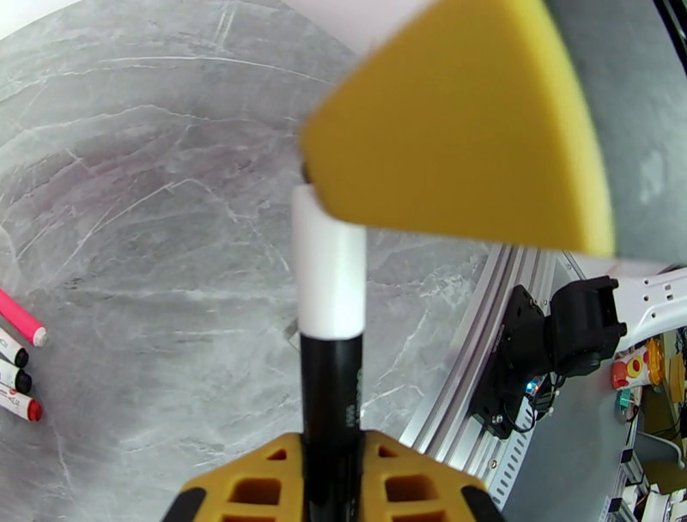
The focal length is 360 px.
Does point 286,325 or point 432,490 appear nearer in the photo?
point 432,490

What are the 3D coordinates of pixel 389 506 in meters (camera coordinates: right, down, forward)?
(0.010, 0.046, 0.058)

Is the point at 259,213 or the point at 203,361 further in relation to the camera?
the point at 259,213

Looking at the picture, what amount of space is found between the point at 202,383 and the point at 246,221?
5.46 inches

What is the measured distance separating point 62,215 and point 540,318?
474mm

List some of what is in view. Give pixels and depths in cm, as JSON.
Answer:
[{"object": "black barrel", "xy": [331, 403], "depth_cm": 7.6}]

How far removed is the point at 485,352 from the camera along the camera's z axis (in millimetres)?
368

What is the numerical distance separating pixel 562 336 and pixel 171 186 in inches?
15.04

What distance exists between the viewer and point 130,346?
216mm

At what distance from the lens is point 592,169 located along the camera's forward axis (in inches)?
1.08

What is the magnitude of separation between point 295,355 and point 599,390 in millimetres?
555

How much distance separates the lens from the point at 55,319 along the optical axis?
0.634 ft

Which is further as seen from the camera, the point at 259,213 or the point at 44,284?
the point at 259,213

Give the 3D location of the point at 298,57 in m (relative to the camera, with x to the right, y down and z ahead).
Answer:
(-0.051, -0.292, 0.425)

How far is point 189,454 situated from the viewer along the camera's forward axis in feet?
0.676

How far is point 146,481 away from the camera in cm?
18.3

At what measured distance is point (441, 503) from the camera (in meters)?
0.057

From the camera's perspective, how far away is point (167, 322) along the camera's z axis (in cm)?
23.6
